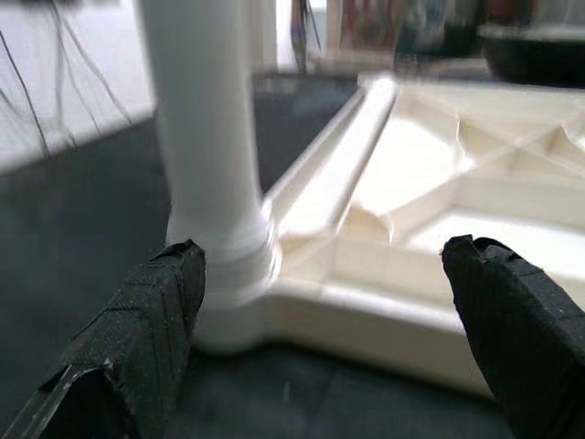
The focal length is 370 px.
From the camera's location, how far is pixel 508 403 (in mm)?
73

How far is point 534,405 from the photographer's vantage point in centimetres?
6.6

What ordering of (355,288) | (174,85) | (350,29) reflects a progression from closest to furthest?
(174,85), (355,288), (350,29)

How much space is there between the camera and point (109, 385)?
0.057m

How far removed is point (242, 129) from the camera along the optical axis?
139mm

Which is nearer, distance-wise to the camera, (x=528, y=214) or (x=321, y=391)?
(x=321, y=391)

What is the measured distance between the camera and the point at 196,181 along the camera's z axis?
14.0 cm

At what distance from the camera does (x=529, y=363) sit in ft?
0.219

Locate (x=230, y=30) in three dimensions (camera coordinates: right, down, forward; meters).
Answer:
(-0.020, -0.061, 0.122)

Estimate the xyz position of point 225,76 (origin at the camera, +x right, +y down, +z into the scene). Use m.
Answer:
(-0.023, -0.047, 0.126)

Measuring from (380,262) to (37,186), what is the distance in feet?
0.953

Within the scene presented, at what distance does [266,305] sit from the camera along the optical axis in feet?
0.534

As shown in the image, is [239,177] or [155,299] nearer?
[155,299]

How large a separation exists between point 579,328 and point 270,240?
0.118 metres

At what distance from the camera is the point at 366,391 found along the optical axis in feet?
0.487

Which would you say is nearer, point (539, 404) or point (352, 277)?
point (539, 404)

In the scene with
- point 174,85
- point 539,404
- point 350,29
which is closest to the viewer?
point 539,404

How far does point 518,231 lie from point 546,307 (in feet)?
0.636

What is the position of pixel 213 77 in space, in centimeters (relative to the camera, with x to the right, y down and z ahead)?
(-2.7, -4.6, 12.4)

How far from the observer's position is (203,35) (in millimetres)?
117

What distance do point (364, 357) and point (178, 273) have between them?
0.108 metres

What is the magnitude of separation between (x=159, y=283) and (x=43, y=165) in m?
0.347
